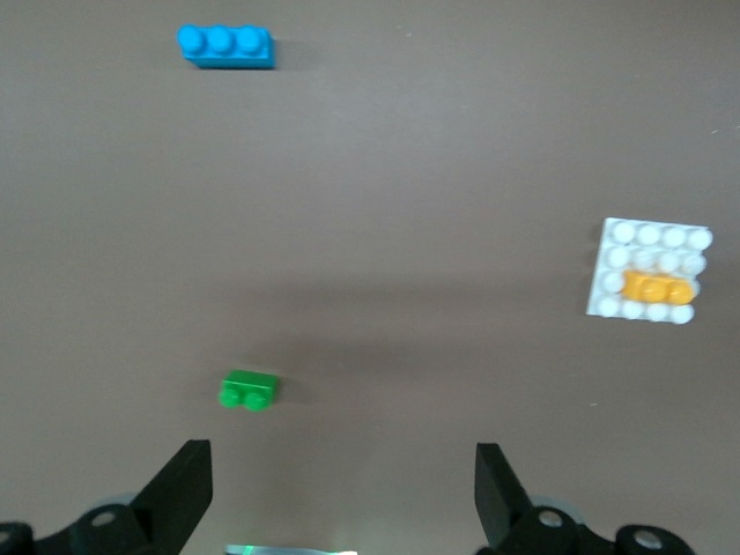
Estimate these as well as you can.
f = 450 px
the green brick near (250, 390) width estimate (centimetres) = 7.0
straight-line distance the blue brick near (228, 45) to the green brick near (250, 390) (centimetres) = 40.5
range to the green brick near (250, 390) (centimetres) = 57.3
